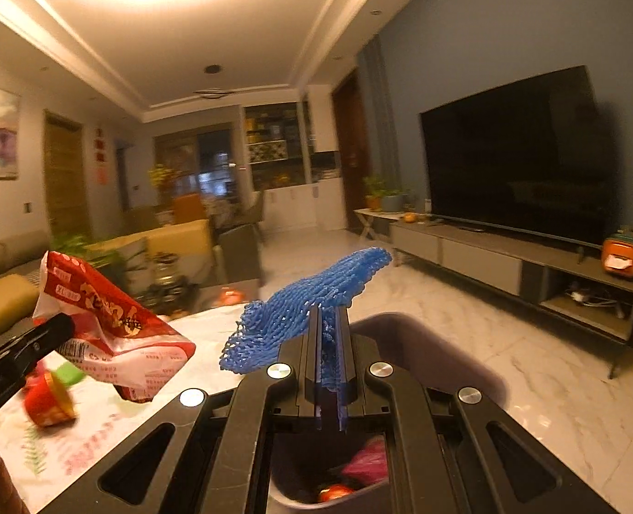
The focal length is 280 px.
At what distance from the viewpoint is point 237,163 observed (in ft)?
15.355

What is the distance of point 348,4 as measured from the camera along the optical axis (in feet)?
6.402

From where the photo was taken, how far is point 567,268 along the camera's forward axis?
81.9cm

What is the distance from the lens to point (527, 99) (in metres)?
0.975

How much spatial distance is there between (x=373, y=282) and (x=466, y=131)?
50.65 inches

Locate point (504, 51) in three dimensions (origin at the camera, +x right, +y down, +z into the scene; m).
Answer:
(1.099, -1.213, 1.067)

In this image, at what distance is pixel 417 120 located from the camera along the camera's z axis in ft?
7.204

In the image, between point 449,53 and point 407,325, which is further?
point 449,53

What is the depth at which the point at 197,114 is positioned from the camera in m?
4.297

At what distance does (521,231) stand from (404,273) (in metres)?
1.050

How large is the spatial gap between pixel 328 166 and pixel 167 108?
3.072 m

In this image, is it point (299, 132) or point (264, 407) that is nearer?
point (264, 407)

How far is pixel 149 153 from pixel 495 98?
5.171 metres

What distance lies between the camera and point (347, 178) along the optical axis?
425.7 centimetres

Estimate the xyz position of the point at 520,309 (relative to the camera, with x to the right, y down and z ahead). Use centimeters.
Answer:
(113.3, 30.4, 127.0)

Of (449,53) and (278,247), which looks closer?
(449,53)

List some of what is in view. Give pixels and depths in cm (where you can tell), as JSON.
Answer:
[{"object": "dark bin", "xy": [425, 350], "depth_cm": 31.5}, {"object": "blue foam net", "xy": [299, 297]}]

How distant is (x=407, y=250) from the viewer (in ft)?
6.976
